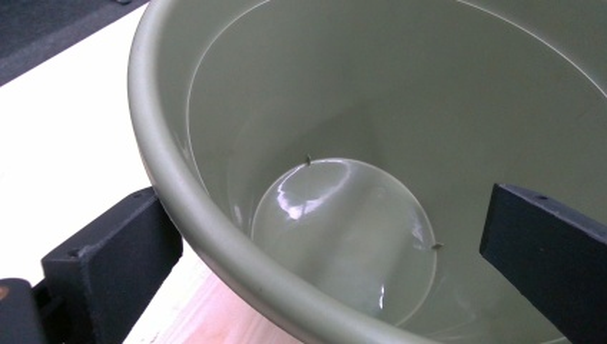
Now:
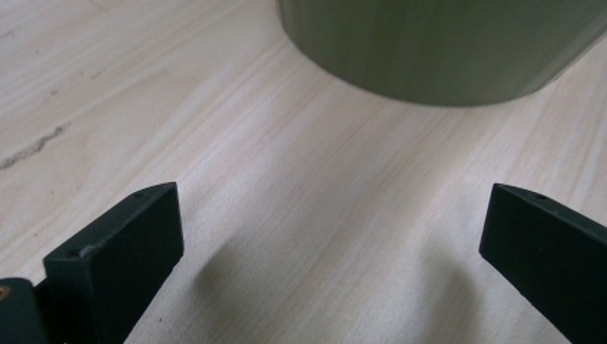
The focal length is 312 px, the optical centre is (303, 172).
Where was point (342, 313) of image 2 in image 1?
out of view
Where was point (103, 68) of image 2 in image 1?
[157, 330]
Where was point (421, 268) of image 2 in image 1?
out of view
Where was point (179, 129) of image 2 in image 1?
out of view
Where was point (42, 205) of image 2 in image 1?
out of view
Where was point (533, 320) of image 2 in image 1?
out of view
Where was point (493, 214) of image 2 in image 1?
on the gripper
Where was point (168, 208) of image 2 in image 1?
on the gripper
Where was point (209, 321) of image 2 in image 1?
out of view
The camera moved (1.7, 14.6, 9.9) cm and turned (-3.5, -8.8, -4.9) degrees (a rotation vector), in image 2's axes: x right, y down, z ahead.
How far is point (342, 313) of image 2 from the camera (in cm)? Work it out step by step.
Same point in image 1: out of view, so can't triangulate
Estimated depth ≈ 9.8 cm
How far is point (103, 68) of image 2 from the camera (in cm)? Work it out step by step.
Same point in image 1: (157, 330)
Lens distortion: small
Corrected for the turn = (157, 330) rotated by (3.5, 8.8, 4.9) degrees = (204, 289)
Parallax in y = 289 - 68 = 221 px
Pixels from centre = 289 - 172 = 117 px
Depth = (focal length × move down - pixels from centre × move ahead) / parallax = (312 × 14.6 - 117 × 9.9) / 221 = (4555.2 - 1158.3) / 221 = 3396.9 / 221 = 15.4 cm
